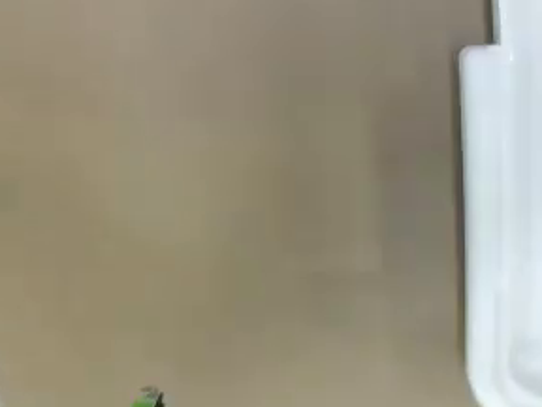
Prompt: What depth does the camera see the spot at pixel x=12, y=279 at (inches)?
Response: Estimated at 12 in.

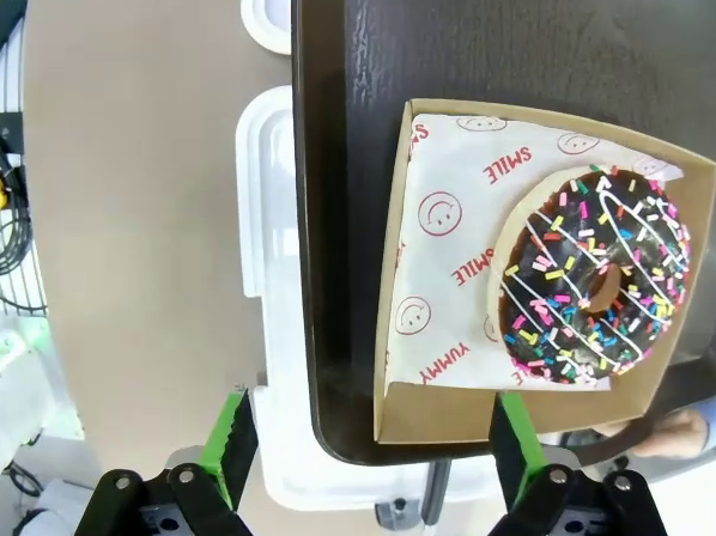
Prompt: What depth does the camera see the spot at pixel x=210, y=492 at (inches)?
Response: Estimated at 3 in.

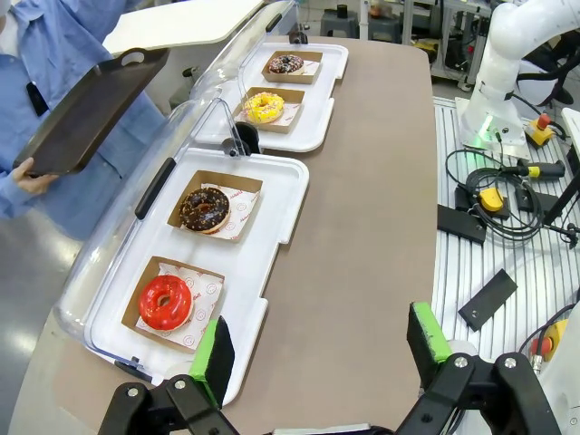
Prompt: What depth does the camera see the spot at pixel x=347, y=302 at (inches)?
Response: Estimated at 19 in.

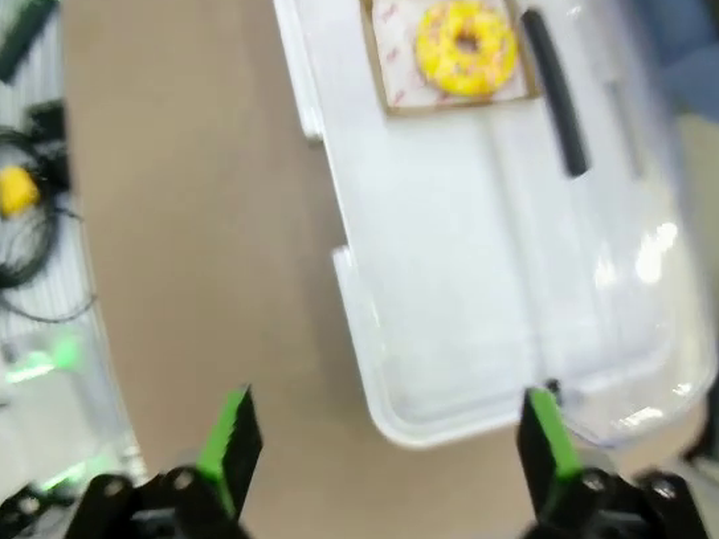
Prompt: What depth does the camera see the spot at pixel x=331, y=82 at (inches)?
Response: Estimated at 16 in.

